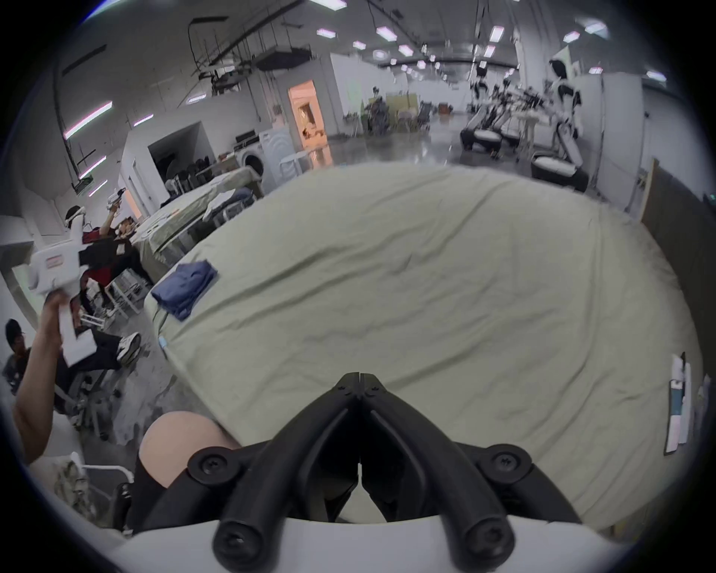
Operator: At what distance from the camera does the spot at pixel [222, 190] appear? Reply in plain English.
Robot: Measured from the camera, the spot at pixel [222, 190] is 141.7 centimetres away.
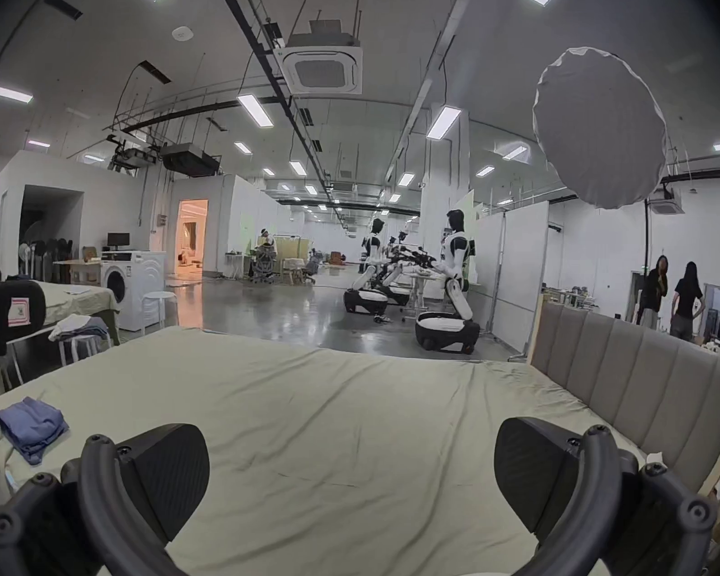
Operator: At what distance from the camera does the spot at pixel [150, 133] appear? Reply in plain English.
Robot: Measured from the camera, the spot at pixel [150, 133] is 476.0 centimetres away.
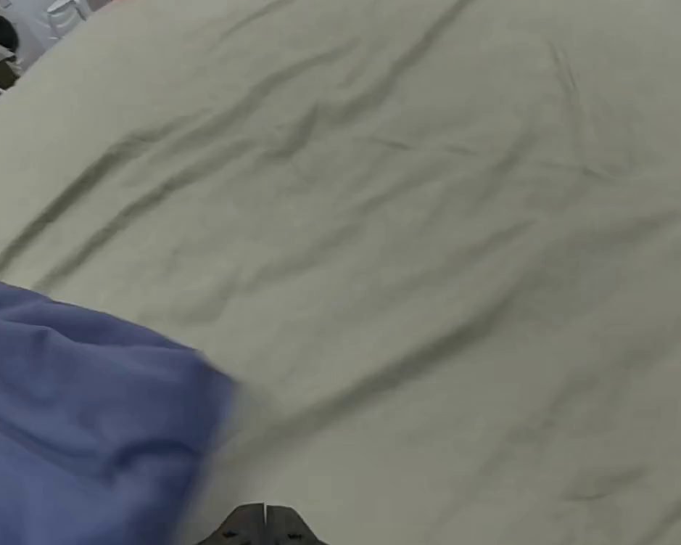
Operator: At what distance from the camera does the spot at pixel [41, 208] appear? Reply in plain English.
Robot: Measured from the camera, the spot at pixel [41, 208] is 33.6 centimetres away.
